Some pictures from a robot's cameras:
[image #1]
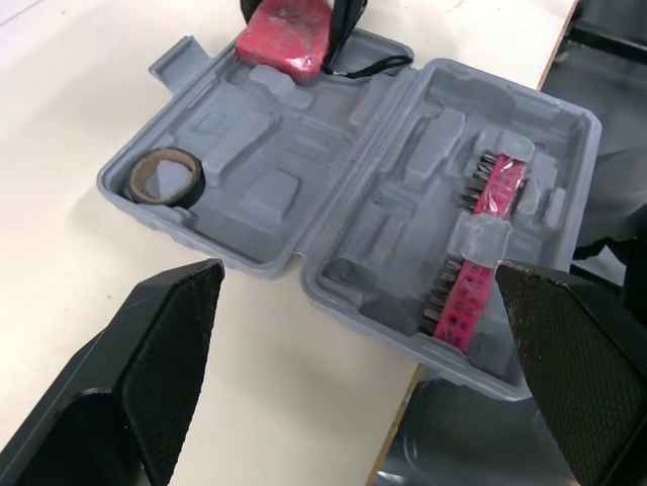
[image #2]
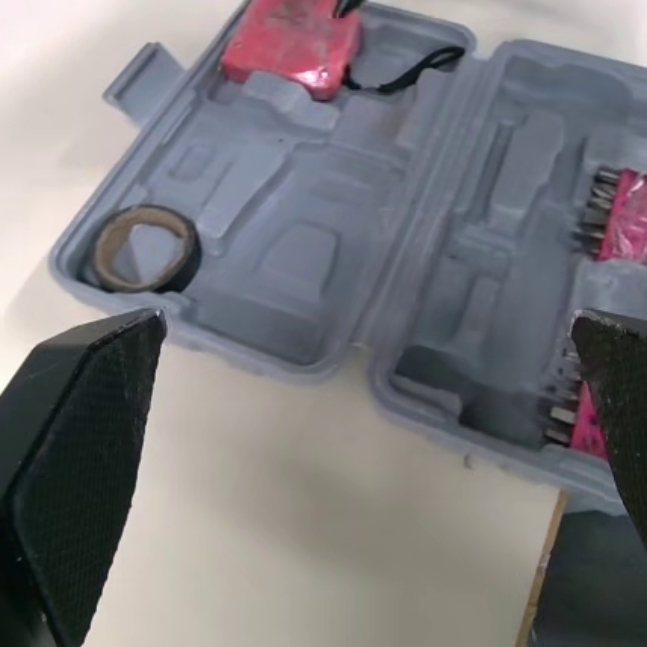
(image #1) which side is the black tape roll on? Left
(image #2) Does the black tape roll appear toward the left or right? Left
